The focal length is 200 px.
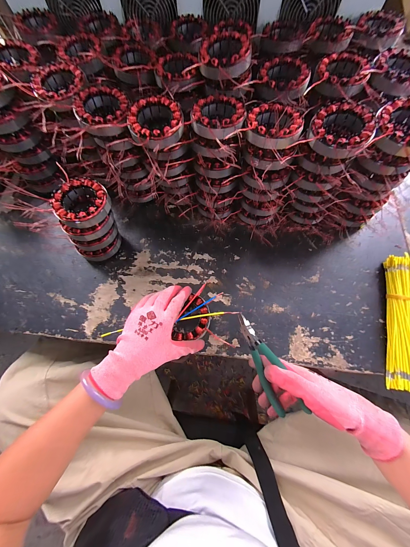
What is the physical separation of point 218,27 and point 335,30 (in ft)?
0.789

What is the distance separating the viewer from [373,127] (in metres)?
0.292

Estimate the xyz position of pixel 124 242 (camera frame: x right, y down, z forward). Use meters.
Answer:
(-0.177, -0.067, 0.452)

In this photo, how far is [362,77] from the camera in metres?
0.339

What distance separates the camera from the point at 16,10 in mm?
432

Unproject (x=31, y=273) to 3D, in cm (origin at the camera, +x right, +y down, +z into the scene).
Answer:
(-36.1, 0.1, 42.6)

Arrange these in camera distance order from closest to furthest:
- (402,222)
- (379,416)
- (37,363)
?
(379,416)
(37,363)
(402,222)

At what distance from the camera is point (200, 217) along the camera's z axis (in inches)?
18.79

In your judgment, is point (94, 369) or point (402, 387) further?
point (402, 387)

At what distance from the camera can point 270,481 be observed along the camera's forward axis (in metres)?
0.347

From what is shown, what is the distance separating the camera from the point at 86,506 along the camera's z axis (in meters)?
0.310

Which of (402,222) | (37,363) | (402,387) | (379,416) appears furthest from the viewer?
(402,222)

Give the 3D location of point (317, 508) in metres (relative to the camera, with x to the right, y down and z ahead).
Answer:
(0.185, 0.386, 0.337)

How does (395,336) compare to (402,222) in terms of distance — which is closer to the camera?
(395,336)

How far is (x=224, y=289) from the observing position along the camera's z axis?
1.330 ft

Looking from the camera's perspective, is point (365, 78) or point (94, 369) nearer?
point (94, 369)

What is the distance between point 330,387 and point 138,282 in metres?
0.351

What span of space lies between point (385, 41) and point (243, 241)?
18.23 inches

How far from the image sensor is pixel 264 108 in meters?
0.329

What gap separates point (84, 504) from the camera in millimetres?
310

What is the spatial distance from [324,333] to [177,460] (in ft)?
1.140

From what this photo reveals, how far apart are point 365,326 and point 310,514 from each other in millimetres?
325

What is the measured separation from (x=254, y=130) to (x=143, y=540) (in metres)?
0.587
